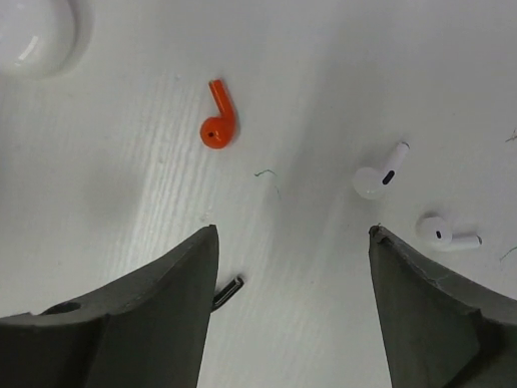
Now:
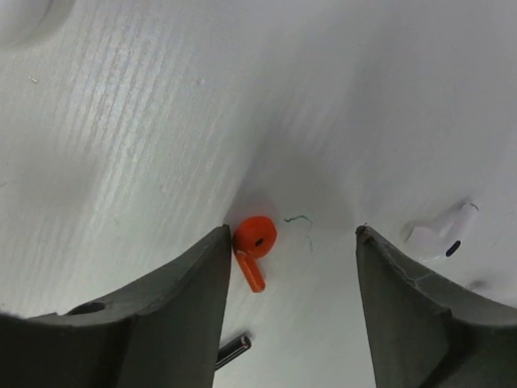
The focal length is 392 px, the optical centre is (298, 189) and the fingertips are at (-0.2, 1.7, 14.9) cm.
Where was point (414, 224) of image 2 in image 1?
[359, 165]
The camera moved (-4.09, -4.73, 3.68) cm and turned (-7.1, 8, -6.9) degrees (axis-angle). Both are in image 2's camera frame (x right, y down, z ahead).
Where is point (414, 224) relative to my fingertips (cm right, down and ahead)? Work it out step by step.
Same point in image 1: (359, 165)
Lens distortion: small
Corrected for the turn = (359, 165) rotated by (7.1, -8, 6.9) degrees = (310, 121)
Shift in x = 310 − 414 = -104 px
Pixels from centre = 310 − 298 = 12 px
Depth = (focal length × move right − pixels from centre × move ahead) / shift = (392 × (-4.09) − 12 × 3.68) / (-104) = (-1603.28 − 44.16) / (-104) = -1647.44 / (-104) = 15.8 cm
Right of the camera = (x − centre x) × depth / focal length = (414 − 298) × 15.8 / 392 = 4.7 cm
Down from the camera = (y − centre y) × depth / focal length = (224 − 189) × 15.8 / 392 = 1.4 cm
From the fingertips = (right, down, depth) − fingertips = (4.7, 1.4, 15.8) − (-0.2, 1.7, 14.9) = (4.9, -0.3, 0.9) cm
If I closed now, would that point be between the fingertips? maybe
